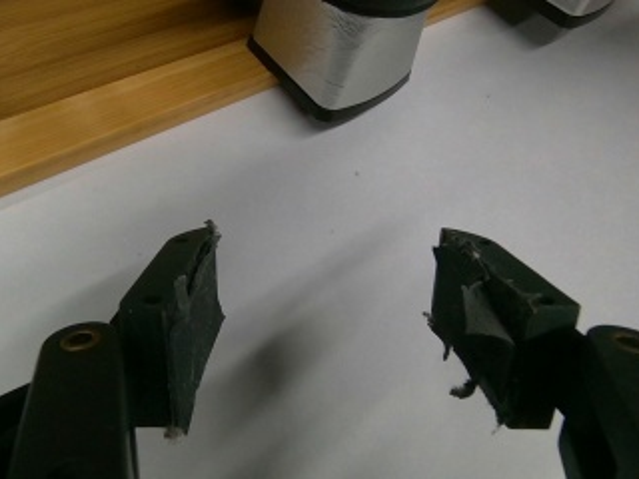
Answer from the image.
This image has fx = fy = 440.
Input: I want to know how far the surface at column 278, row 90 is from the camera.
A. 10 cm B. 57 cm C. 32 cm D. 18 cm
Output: D
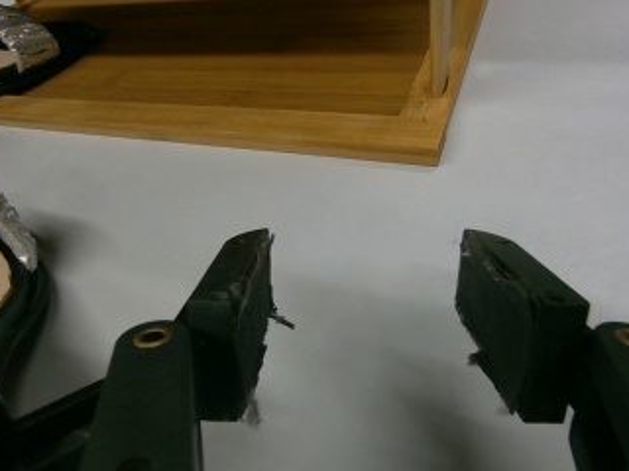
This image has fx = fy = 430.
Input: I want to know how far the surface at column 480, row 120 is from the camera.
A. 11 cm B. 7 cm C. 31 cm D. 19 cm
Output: D
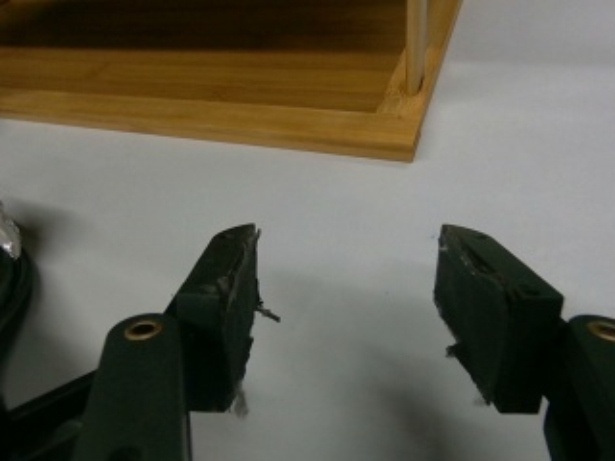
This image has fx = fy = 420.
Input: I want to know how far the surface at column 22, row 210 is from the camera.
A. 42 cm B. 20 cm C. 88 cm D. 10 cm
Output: B
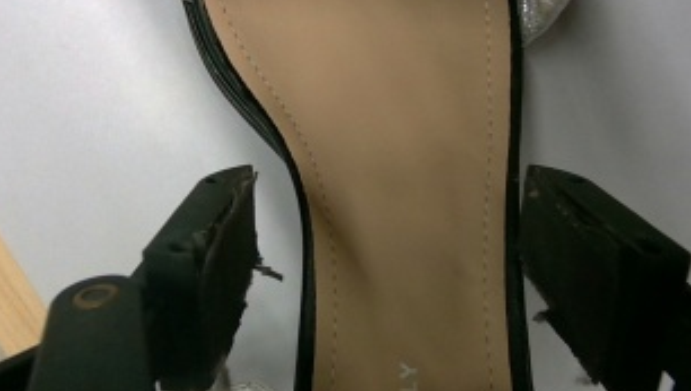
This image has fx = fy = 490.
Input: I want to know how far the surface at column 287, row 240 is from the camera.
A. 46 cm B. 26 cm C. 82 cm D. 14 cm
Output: D
